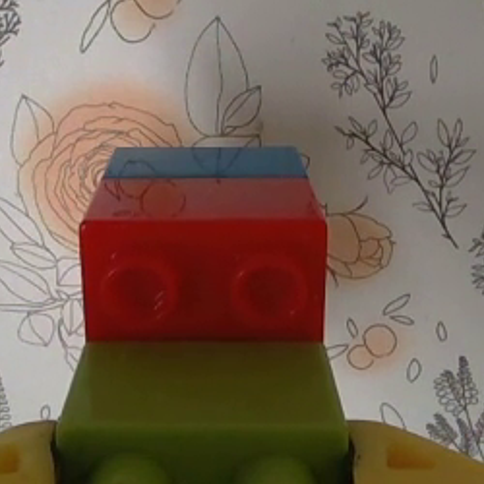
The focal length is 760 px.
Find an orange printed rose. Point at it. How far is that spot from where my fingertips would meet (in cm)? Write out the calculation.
Where the fingertips would meet: pixel (201, 465), depth ≈ 9.3 cm
Orange printed rose: pixel (62, 167), depth ≈ 17.3 cm
Ahead = object depth − fingertip depth = 17.3 − 9.3 = 8.0 cm
Right of the fingertips ≈ -3.1 cm
Down from the fingertips ≈ -3.8 cm
Straight-line distance = √(ahead² + right² + down²) = √(8.0² + (-3.1)² + (-3.8)²) = 9.4 cm
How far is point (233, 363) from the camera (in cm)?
9.3
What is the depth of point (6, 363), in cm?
18.8
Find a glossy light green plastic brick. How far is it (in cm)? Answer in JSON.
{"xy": [200, 450], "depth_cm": 8.2}
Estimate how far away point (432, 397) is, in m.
0.187
